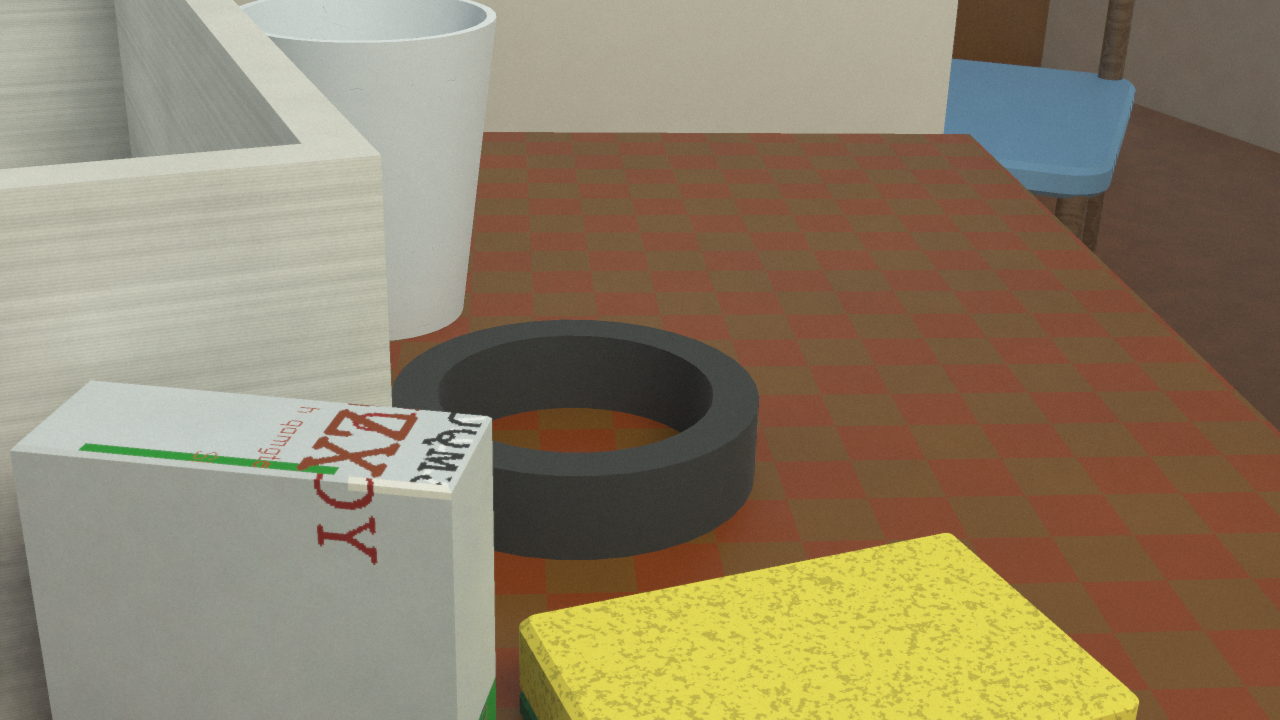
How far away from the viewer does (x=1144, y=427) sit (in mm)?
460

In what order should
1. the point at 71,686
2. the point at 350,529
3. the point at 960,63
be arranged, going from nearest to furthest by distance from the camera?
the point at 350,529 → the point at 71,686 → the point at 960,63

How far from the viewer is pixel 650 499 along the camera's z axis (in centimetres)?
37.9

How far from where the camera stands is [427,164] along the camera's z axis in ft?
1.574

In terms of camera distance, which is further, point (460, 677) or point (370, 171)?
point (370, 171)

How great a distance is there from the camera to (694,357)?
0.440 metres

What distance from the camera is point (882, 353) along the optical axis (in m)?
0.507

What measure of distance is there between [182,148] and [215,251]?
0.208 metres

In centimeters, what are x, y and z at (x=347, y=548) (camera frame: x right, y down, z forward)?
(-4.8, 3.1, 24.7)

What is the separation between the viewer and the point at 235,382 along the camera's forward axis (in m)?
0.289

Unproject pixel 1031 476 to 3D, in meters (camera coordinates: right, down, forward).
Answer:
(0.111, 0.033, 0.429)

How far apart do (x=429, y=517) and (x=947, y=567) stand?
141mm

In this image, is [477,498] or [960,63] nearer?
[477,498]

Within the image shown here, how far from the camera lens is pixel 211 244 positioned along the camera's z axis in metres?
0.277

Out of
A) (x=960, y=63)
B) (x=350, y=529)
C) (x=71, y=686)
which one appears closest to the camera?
(x=350, y=529)

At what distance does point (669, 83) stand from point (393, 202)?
0.377 m

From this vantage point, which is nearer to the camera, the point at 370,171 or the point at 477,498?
the point at 477,498

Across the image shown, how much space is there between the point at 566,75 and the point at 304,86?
0.504 m

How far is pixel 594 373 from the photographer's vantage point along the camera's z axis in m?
0.457

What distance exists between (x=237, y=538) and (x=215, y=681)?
3.0 centimetres

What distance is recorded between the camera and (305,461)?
24.7 centimetres

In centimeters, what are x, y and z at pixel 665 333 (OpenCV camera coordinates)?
(0.8, -0.8, 45.5)

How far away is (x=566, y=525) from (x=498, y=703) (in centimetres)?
6.1
